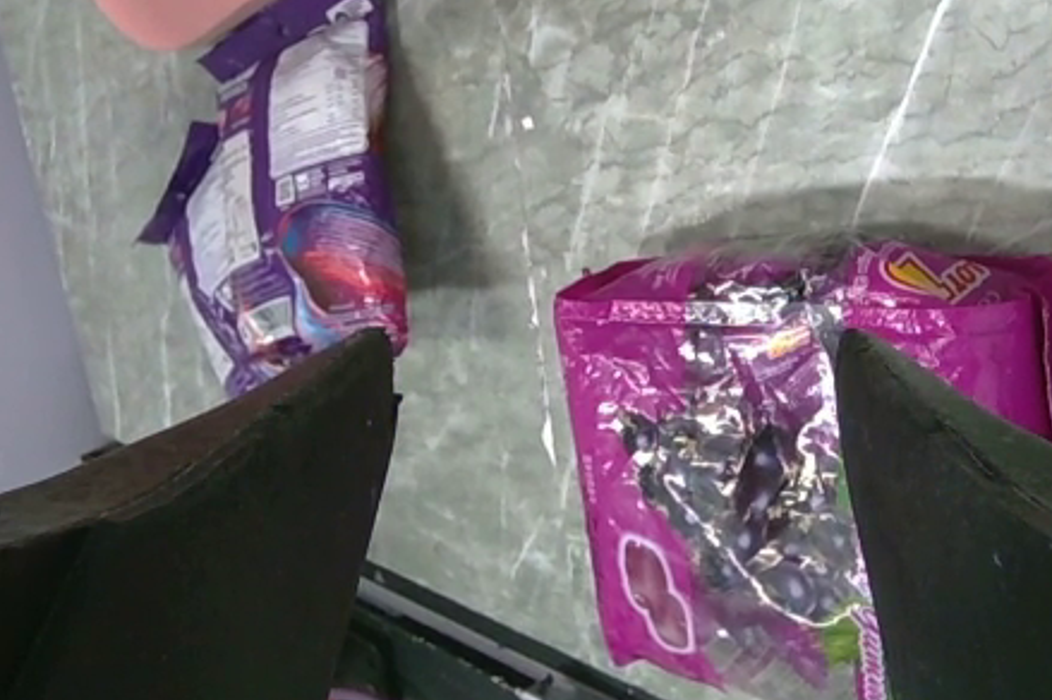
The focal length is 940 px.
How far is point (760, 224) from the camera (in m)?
0.320
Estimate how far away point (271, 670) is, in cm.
10.0
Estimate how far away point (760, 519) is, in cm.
26.1
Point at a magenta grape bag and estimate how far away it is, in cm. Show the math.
Position in the image: (732, 583)
Endpoints: (808, 257), (833, 693)
Apparent span = √((833 - 808)² + (693 - 257)²) = 437 px
Real span ≈ 11.9 cm
Depth = focal length · real span / apparent span = 940 · 11.9 / 437 = 25.6 cm
